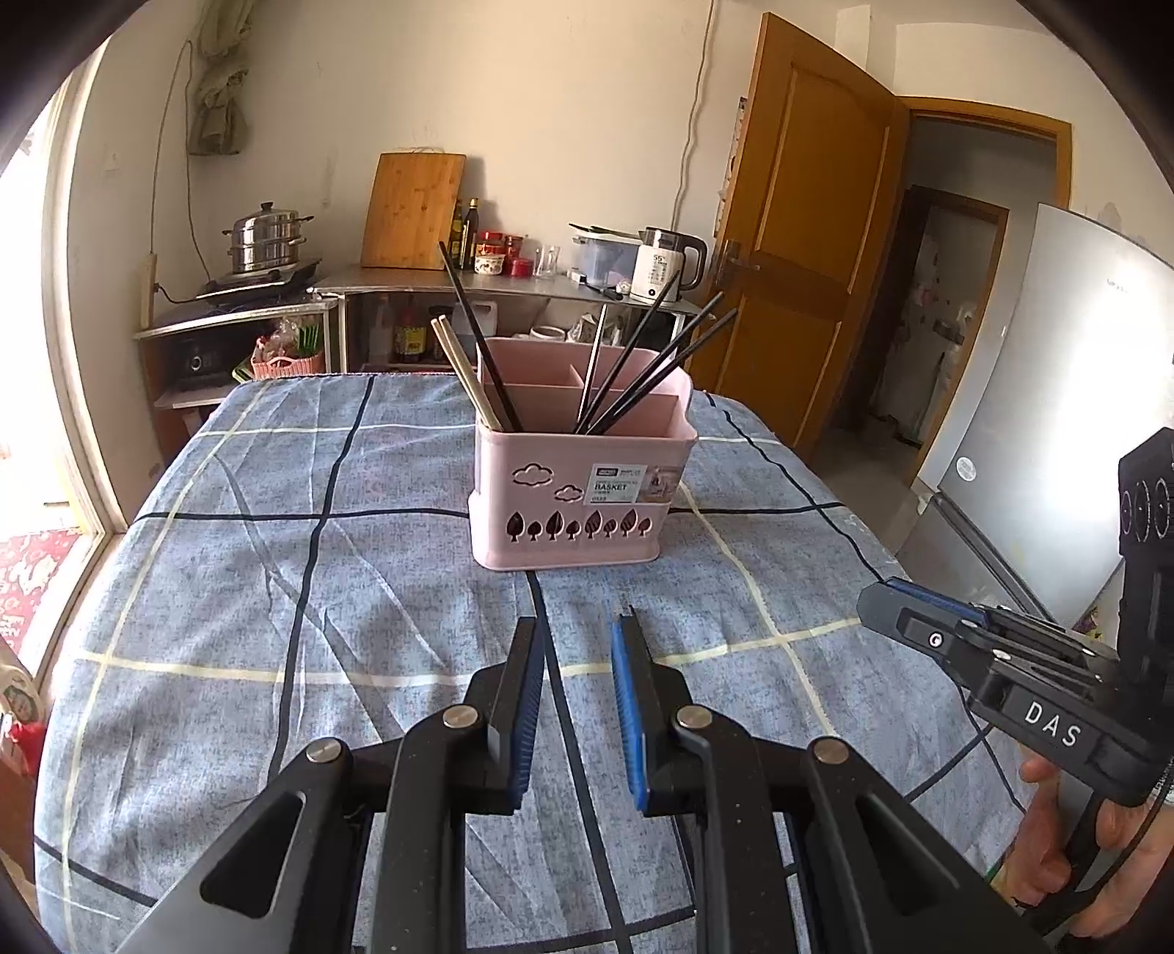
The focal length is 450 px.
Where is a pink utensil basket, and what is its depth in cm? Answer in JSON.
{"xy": [556, 498], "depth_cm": 30.3}
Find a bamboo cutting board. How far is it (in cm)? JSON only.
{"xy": [417, 187], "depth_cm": 116.2}
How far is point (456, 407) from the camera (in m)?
0.508
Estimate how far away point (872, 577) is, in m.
0.379
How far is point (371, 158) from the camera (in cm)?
107.5
